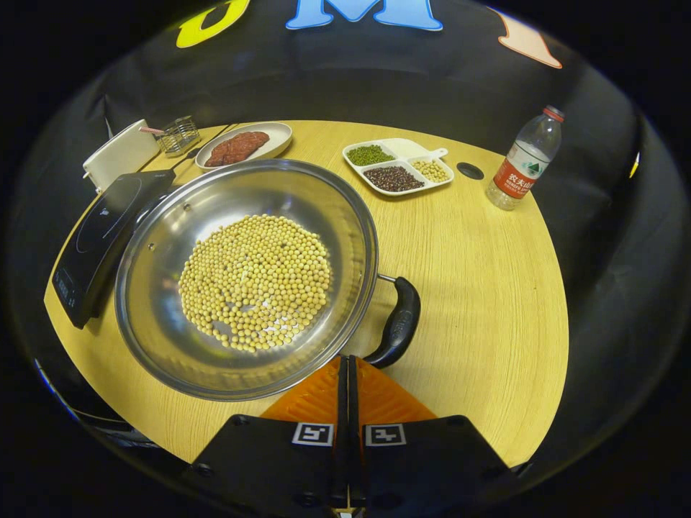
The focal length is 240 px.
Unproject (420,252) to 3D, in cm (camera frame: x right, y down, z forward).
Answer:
(8.8, -0.8, 26.1)

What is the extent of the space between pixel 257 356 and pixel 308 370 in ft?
0.271

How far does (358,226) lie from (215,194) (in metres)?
0.196

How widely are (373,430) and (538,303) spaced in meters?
0.284

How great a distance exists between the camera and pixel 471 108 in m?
0.366

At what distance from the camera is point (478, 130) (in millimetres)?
411

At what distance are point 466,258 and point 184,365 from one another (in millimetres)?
331

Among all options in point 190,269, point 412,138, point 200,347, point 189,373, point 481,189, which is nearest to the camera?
point 189,373

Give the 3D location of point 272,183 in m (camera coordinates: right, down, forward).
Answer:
(-0.087, -0.103, 0.252)

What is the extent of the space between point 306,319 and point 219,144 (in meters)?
0.467

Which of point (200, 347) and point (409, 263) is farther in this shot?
point (409, 263)

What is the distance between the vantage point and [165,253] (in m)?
0.225

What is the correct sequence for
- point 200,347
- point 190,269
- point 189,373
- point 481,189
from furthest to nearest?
point 481,189
point 190,269
point 200,347
point 189,373

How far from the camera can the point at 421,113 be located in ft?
1.396

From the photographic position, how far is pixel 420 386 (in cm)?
17.5

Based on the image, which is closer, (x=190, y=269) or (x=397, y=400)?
(x=397, y=400)

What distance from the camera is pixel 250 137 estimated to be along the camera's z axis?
395 millimetres

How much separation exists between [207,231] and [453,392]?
34.7cm

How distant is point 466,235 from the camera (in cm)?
27.6

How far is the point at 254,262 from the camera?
23.6 cm

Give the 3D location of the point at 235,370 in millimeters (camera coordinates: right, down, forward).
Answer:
(-97, 109, 163)

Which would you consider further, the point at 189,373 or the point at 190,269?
the point at 190,269

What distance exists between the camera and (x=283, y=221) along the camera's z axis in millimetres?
261
